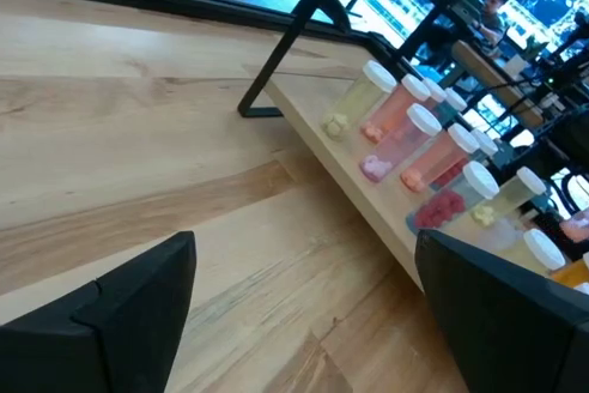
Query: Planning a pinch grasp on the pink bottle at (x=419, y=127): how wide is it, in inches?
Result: Approximately 0.9 inches
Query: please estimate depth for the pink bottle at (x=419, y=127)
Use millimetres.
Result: Approximately 267 millimetres
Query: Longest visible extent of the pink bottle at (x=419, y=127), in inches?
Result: Approximately 2.5 inches
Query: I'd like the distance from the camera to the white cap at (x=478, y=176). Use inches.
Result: Approximately 9.9 inches
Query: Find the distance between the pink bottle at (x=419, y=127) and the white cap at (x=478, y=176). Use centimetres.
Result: Approximately 5.0 centimetres
